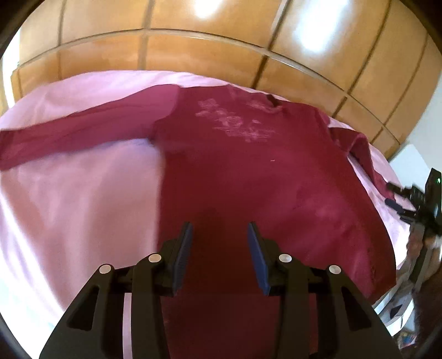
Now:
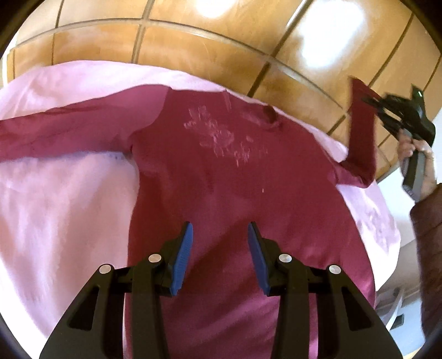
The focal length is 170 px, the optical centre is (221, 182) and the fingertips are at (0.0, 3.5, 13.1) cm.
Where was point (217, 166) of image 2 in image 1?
[230, 145]
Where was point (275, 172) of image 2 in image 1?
[281, 146]
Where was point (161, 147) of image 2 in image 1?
[179, 132]
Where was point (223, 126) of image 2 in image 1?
[231, 113]
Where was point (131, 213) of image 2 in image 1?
[158, 188]
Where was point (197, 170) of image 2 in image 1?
[213, 149]
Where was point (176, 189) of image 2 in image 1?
[198, 164]
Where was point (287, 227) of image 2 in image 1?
[297, 189]
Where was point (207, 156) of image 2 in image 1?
[220, 137]
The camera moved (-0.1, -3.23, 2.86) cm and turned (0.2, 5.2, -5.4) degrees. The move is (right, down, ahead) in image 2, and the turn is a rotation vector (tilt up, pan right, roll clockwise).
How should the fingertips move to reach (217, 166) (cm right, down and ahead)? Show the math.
Same point in image 1: (230, 145)
Lens distortion: too large to triangulate
Depth by eye ≈ 20.5 cm
Right of the camera = (x - centre x) * depth / focal length = (217 - 221) * 20.5 / 170 = -0.5 cm
Down from the camera = (y - centre y) * depth / focal length = (166 - 182) * 20.5 / 170 = -1.9 cm
From the fingertips = (right, down, depth) - fingertips = (-0.5, -1.9, 20.5) - (0.0, 3.5, 13.1) = (-0.5, -5.4, 7.4) cm
Is that point where the fingertips would close? no
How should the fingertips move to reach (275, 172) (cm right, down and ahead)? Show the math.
Same point in image 1: (281, 146)
Lens distortion: too large to triangulate
Depth by eye ≈ 24.0 cm
Right of the camera ≈ 7.8 cm
Down from the camera ≈ -1.4 cm
From the fingertips = (right, down, depth) - fingertips = (7.8, -1.4, 24.0) - (0.0, 3.5, 13.1) = (7.8, -4.9, 10.9) cm
Is that point where the fingertips would close? no
